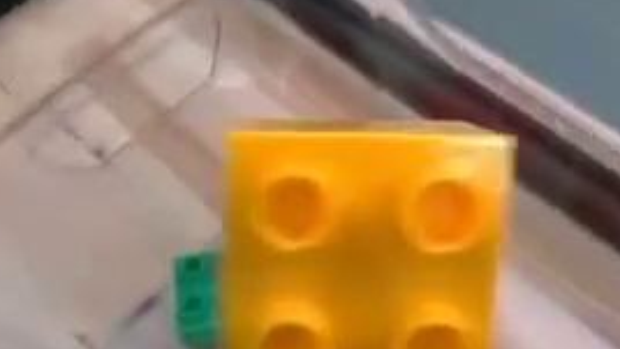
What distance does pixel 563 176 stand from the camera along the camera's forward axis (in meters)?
0.305

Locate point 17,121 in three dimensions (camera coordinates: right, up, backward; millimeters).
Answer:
(-144, 26, -367)

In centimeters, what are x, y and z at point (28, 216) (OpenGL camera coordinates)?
(-12.7, -1.9, -33.4)

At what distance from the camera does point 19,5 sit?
1.361ft

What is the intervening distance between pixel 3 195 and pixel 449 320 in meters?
0.304

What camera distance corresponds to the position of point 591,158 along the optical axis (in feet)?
0.987

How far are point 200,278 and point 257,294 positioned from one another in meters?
0.203

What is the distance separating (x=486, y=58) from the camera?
0.341 metres

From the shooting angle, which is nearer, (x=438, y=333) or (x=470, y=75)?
(x=438, y=333)

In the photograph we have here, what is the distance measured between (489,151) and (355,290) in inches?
0.82

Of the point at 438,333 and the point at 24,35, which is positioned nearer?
the point at 438,333

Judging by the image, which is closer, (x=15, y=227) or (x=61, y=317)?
(x=61, y=317)

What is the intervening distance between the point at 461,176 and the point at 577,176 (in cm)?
23.8

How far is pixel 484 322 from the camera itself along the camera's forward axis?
0.084m

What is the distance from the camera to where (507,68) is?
335mm

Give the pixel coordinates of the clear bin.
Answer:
(123, 137)

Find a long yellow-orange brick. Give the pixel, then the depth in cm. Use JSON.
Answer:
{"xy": [357, 336], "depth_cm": 8.4}

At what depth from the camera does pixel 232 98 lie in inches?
14.03

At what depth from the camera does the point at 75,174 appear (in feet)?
1.125
